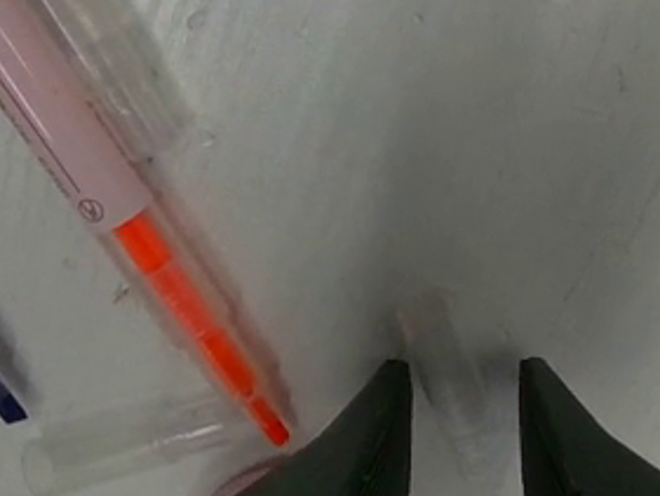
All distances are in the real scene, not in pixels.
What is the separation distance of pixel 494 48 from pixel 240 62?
35mm

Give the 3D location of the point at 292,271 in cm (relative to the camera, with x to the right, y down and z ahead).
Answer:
(-0.5, 0.4, 14.4)

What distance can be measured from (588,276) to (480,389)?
2.6 cm

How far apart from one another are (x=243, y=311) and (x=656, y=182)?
66 mm

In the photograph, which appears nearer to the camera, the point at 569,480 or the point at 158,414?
the point at 569,480

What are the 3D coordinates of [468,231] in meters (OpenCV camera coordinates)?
(0.021, -0.002, 0.139)

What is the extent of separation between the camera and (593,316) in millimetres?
144

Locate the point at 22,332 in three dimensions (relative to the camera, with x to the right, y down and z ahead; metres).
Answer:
(-0.047, 0.013, 0.151)

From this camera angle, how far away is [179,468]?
161mm

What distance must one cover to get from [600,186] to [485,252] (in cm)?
2.0

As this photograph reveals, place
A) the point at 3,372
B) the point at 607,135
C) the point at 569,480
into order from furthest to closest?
the point at 3,372 → the point at 607,135 → the point at 569,480

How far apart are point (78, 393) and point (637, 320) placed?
3.56 inches

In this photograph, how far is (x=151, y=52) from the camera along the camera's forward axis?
13.1cm

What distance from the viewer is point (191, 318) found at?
14.4cm

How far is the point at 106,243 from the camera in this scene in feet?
0.46

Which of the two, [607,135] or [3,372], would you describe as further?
[3,372]

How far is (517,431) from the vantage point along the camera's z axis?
0.15 m

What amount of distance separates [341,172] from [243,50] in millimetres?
22

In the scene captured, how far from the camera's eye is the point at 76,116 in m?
0.13

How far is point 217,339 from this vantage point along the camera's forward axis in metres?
0.15

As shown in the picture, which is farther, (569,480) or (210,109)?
(210,109)

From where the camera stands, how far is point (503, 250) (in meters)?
0.14

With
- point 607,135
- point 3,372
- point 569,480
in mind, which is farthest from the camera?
point 3,372
